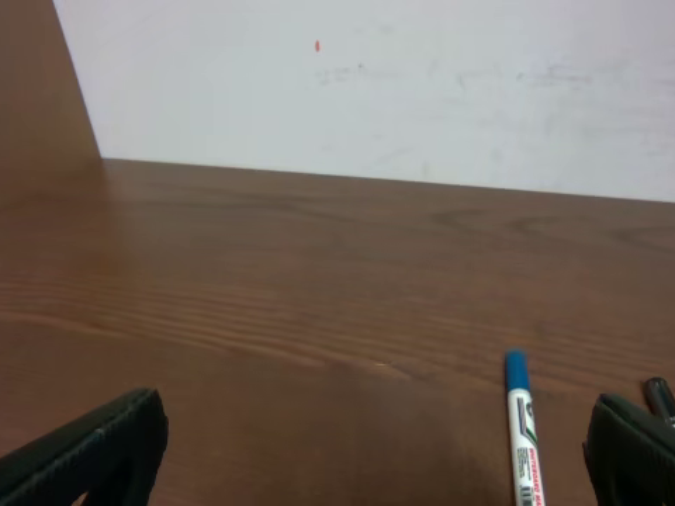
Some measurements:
To get the blue-capped white marker located at <525, 442> closer to the gripper, should someone slide it right or left in the camera image?
Left.

A point one quarter of the way from the black marker located at <658, 395> toward the blue-capped white marker located at <525, 442> lies on which side of the black marker located at <658, 395>, left or right?
Left.

Where should a robot be, left or right of the black marker located at <658, 395>, to push it away from the side edge of the picture it's nearest?
Right.

